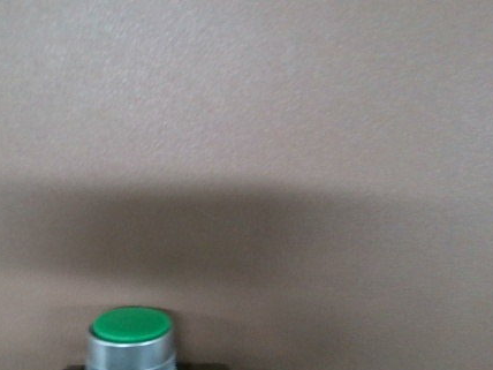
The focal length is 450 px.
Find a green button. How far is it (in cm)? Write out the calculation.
Position in the image: (133, 324)
Edges: (91, 325), (169, 325)
Apparent size = 169 - 91 = 78 px
Actual size ≈ 2.3 cm
Depth = focal length × actual size / apparent size = 450 × 2.3 / 78 = 13.3 cm
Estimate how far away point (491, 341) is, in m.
0.156
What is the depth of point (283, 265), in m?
0.149
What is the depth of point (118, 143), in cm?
14.1
